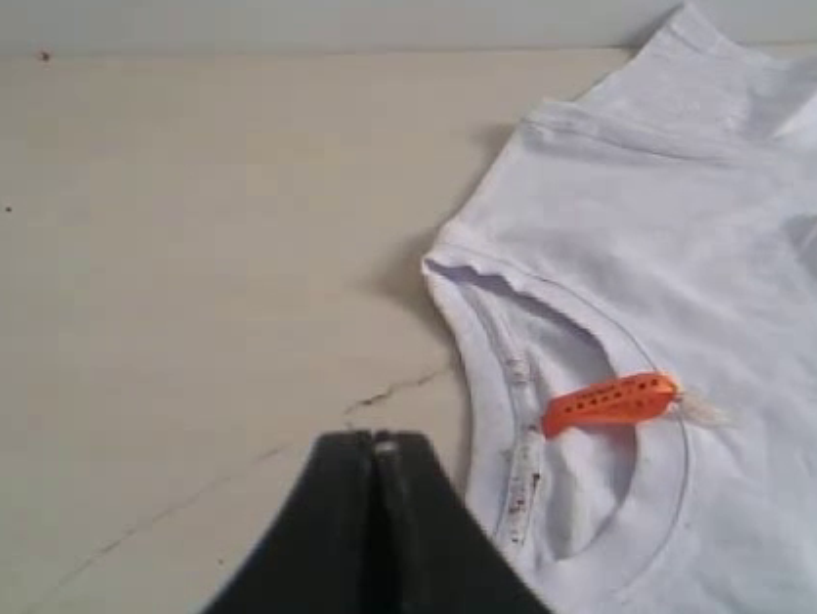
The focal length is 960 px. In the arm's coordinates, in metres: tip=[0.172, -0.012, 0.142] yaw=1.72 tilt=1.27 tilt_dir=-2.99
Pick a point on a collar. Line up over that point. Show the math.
Collar: at (528, 405)
Going straight down, the gripper lands: below the image
Error right in the image ≈ 0.058 m
Error up in the image ≈ 0.183 m
Image right, in the arm's axes = (cos(yaw), sin(yaw)) = (cos(1.72), sin(1.72)) = (-0.149, 0.989)
Image up, in the arm's axes = (-sin(yaw), cos(yaw)) = (-0.989, -0.149)
Move = error right × image right + error up × image up = 0.058 × (-0.149, 0.989) + 0.183 × (-0.989, -0.149) = (-0.190, 0.030) m
Target = tip + move = (0.172, -0.012) + (-0.190, 0.030) = (-0.018, 0.018) m
Distance to move = √((-0.190)² + 0.030²) = 0.192 m
Lined up already (within 0.02 m)? 0.192 ≥ 0.02, so no
